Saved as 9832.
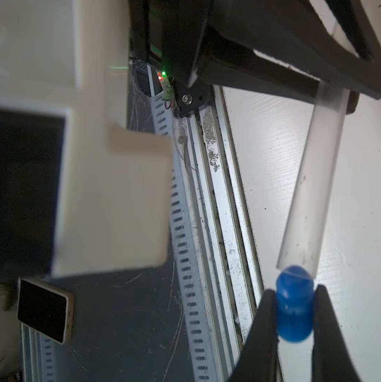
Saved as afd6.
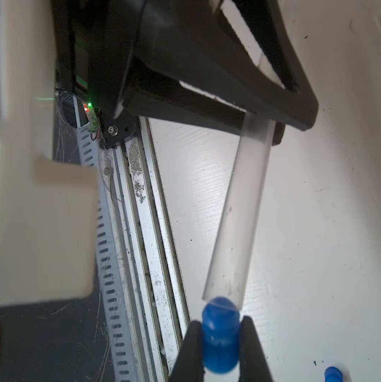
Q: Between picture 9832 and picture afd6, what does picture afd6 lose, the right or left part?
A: Left.
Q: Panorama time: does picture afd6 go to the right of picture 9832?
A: Yes.
